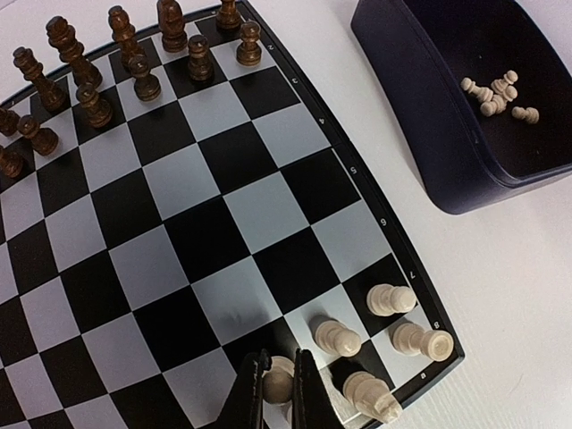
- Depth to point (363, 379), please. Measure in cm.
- Maybe 11.9 centimeters.
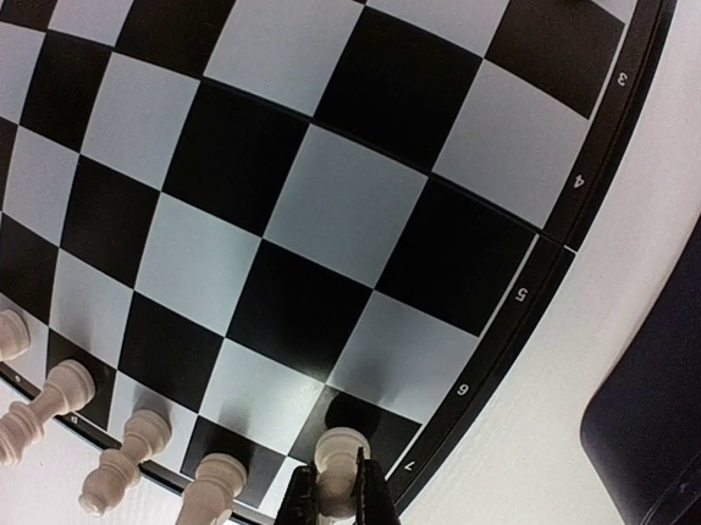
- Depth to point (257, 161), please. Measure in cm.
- Maybe 10.1 centimeters.
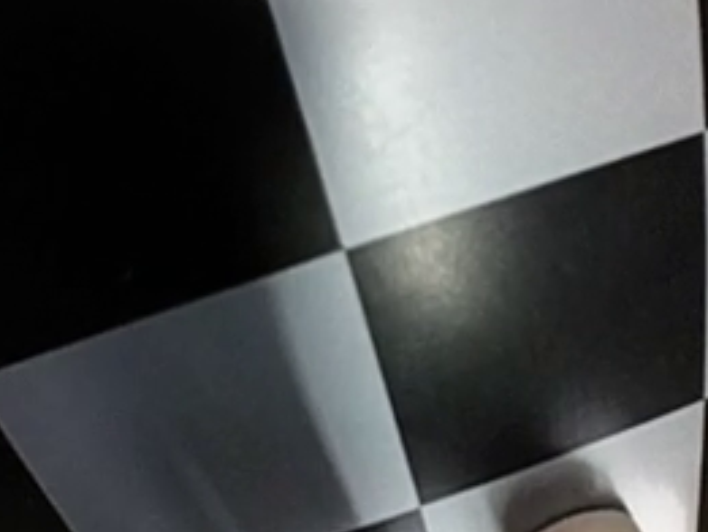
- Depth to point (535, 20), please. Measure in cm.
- Maybe 6.4 centimeters.
